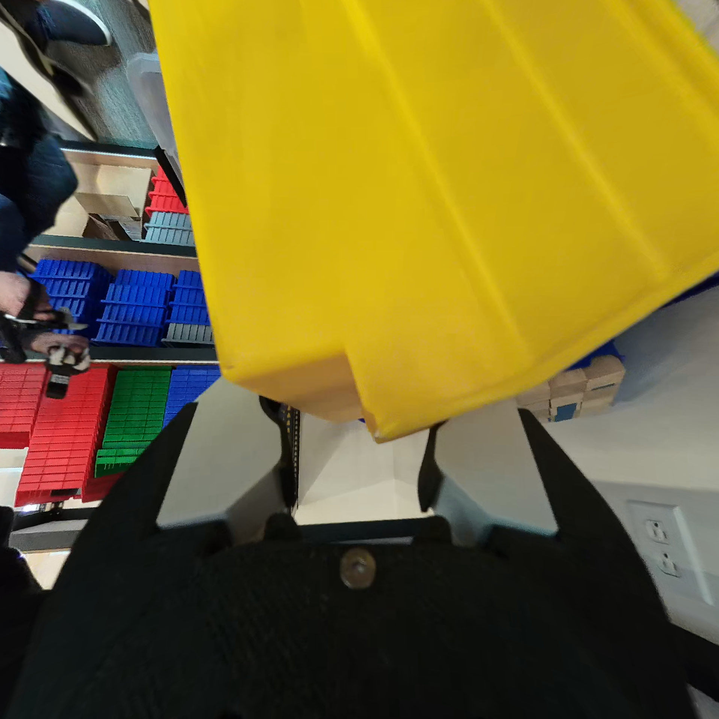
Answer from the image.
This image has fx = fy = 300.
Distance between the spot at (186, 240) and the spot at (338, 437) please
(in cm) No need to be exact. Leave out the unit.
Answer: 132
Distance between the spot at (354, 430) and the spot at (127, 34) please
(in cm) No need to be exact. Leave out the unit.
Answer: 203
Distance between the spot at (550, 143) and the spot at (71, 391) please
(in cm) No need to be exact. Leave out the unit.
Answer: 161
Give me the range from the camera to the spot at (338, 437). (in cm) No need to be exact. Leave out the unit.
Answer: 184
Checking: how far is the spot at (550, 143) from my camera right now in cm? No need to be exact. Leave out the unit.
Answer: 6
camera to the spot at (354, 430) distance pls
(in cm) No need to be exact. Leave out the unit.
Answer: 186
